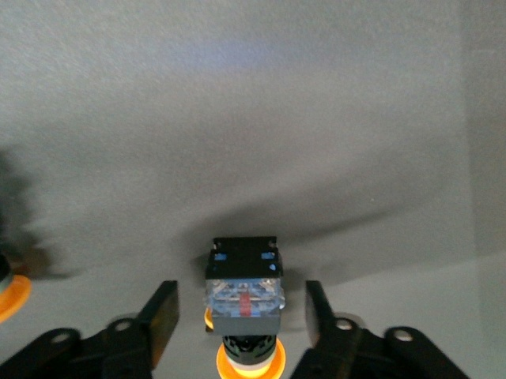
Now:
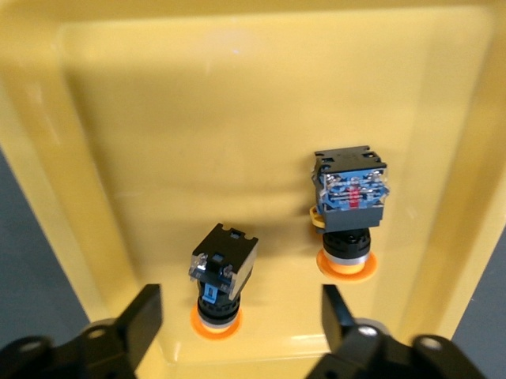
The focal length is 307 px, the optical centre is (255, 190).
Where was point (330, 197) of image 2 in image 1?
moved
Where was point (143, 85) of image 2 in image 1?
out of view
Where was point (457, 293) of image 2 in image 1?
out of view
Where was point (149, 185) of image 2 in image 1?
out of view
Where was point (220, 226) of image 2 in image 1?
out of view
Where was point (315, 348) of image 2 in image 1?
out of view
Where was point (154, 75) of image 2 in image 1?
out of view
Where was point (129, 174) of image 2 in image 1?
out of view
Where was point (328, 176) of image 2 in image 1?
moved
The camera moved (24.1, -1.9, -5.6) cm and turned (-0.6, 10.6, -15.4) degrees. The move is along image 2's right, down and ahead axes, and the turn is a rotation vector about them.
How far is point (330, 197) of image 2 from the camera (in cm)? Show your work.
Same point in image 1: it moved, so can't triangulate
Depth ~ 16.5 cm
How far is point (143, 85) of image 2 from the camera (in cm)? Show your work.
Same point in image 1: out of view, so can't triangulate
Depth ~ 15.9 cm
